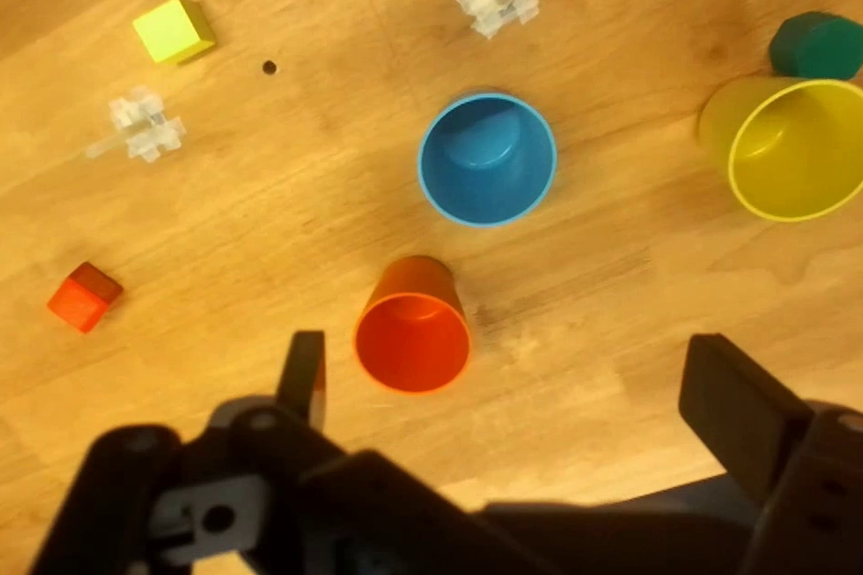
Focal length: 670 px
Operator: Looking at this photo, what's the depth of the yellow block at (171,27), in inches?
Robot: 16 inches
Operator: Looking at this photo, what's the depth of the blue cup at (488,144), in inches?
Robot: 18 inches
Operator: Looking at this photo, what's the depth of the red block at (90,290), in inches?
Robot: 20 inches
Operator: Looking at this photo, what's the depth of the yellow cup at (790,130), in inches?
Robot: 17 inches
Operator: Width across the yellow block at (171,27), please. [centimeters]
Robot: 4 centimeters
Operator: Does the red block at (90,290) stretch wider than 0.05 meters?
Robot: no
